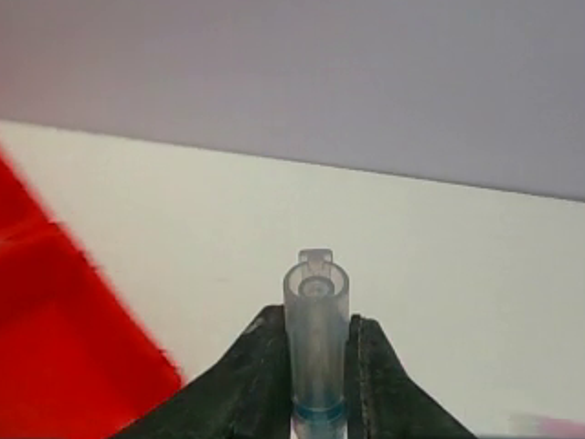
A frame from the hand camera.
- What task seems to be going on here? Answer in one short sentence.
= The gripper seems to be picking up or moving a pen-like item with a see-through cap.
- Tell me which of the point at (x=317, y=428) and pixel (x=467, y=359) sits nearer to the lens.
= point at (x=317, y=428)
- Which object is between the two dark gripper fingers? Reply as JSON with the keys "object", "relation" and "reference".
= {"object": "clear capped pen-like item", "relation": "between", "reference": "dark gripper fingers"}
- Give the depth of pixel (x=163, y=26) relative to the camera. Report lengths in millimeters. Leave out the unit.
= 566
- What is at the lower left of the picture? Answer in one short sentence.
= It is a bright red object with a straight slanted edge, only partly in view.
